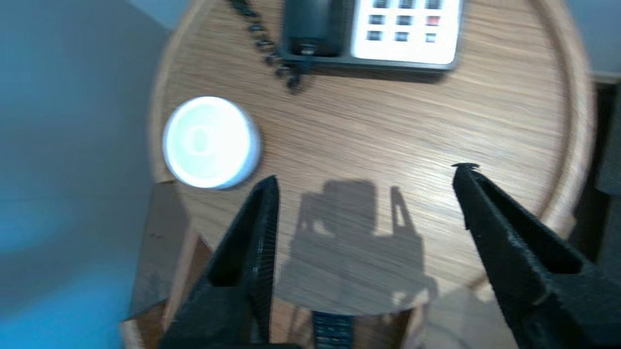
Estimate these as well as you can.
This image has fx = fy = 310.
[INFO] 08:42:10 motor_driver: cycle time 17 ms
[request] How far does the spot at (x=560, y=94) lie from the point of view of this shot?
[reply] Approximately 259 millimetres.
[request] does the spot at (x=418, y=55) exceed 100 millimetres in distance from the camera
(yes/no)
[reply] Yes.
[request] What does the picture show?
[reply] A robot gripper is above a wooden table with a corded desk phone and a round white object on it.
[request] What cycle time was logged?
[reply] 17 ms
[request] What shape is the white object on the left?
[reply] Round
[request] Give me the depth of the white puck at (x=209, y=141).
[reply] Somewhere near 269 millimetres.
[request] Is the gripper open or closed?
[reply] It's open
